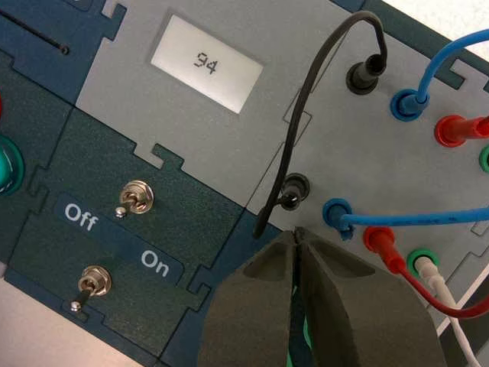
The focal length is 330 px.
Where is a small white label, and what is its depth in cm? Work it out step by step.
Location: (195, 57)
Endpoints: (161, 38), (251, 90)
Size in the image = √((251 - 161)² + (90 - 38)²) = 104 px
True size ≈ 4.8 cm
Depth = focal length × true size / size in the image = 330 × 4.8 / 104 = 15.2 cm
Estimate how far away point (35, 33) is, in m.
0.155
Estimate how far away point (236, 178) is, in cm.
15.4
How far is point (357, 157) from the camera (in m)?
0.146
